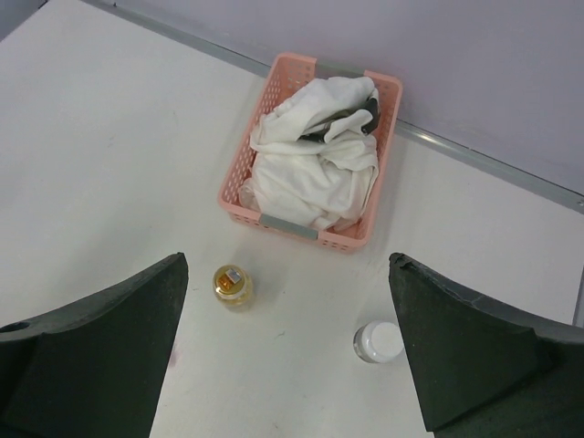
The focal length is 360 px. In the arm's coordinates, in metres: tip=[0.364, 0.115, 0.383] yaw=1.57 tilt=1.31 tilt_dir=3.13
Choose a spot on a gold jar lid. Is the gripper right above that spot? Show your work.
Gold jar lid: pixel (230, 277)
Going straight down, the gripper lands at: (283, 343)
Gap right in the picture ≈ -0.063 m
Gap up in the picture ≈ 0.065 m
Picture right, in the arm's axes = (cos(yaw), sin(yaw)) = (cos(1.57), sin(1.57)) = (0.001, 1.000)
Picture up, in the arm's axes = (-sin(yaw), cos(yaw)) = (-1.000, 0.001)
Move = gap right × picture right + gap up × picture up = -0.063 × (0.001, 1.000) + 0.065 × (-1.000, 0.001) = (-0.065, -0.063) m
New position = tip + move = (0.364, 0.115) + (-0.065, -0.063) = (0.299, 0.052) m
Length of the move = √((-0.065)² + (-0.063)²) = 0.091 m
Lined up (within 0.02 m)? 0.091 ≥ 0.02, so no
